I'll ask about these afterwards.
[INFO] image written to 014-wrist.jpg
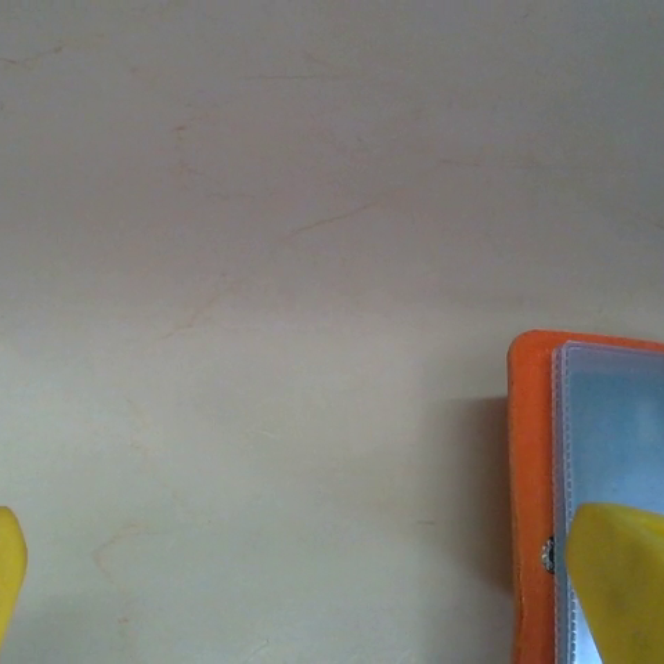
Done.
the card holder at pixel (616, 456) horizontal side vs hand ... right
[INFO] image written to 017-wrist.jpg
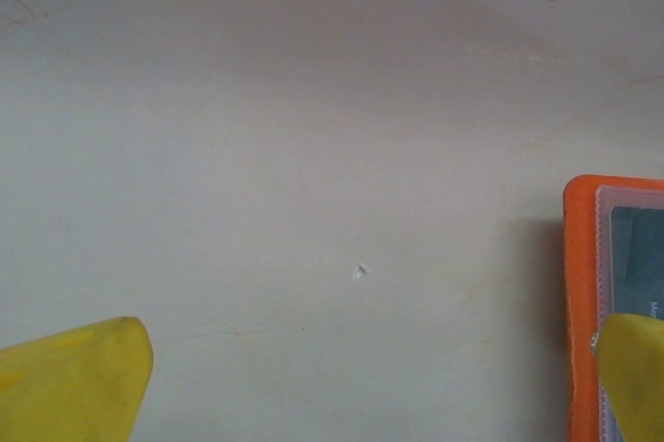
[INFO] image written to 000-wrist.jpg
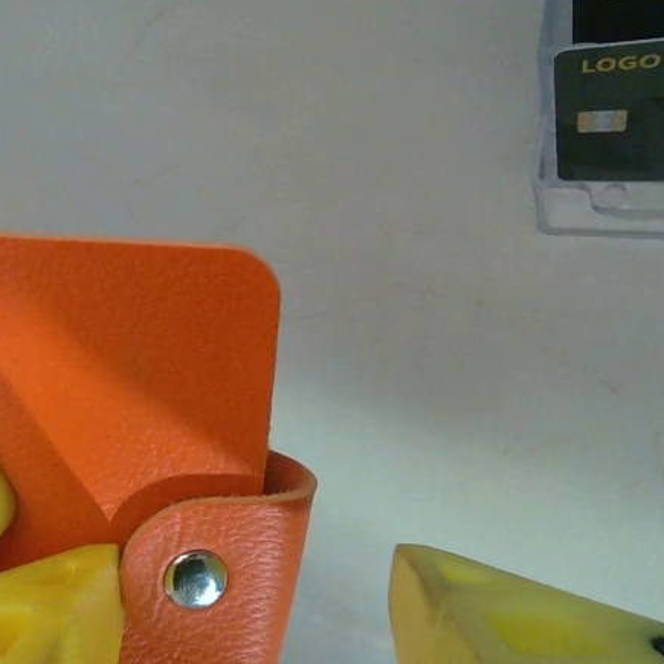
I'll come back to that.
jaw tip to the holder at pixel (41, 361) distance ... 0.046 m
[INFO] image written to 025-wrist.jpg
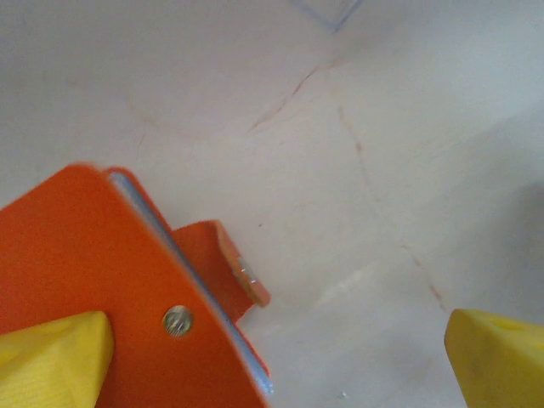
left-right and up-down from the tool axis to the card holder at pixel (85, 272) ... 0.052 m to the left, 0.016 m up
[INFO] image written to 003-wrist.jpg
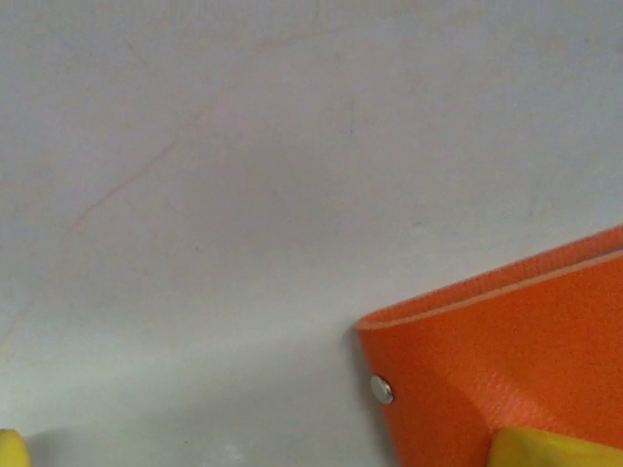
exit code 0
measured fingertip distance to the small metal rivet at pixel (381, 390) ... 0.028 m
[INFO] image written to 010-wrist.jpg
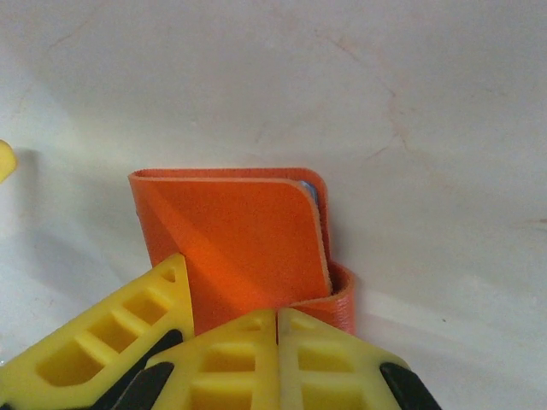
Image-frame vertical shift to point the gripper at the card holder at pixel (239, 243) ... up
